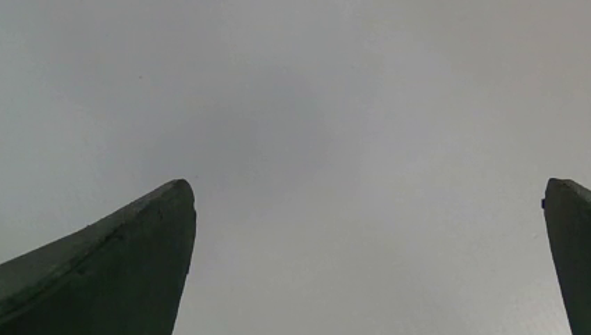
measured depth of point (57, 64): 32.8 cm
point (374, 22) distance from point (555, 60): 9.0 cm
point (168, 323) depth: 13.9 cm
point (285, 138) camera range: 30.3 cm
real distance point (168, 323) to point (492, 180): 18.9 cm
